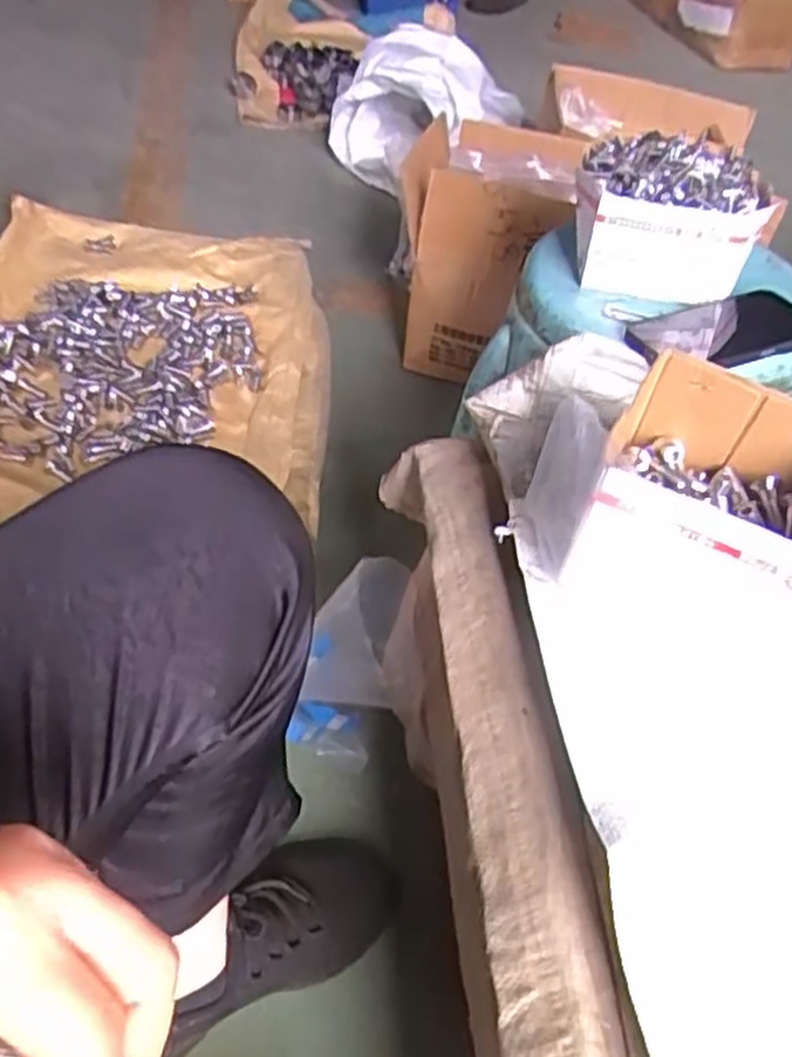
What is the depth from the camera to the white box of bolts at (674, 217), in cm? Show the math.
Opposite edges: (575, 210), (774, 210)
True size parallel to the image plane: about 16.8 cm
Apparent size = 774 - 575 = 199 px
Focal length: about 820 px
Distance = focal length * true size / apparent size = 820 * 16.8 / 199 = 69.2 cm
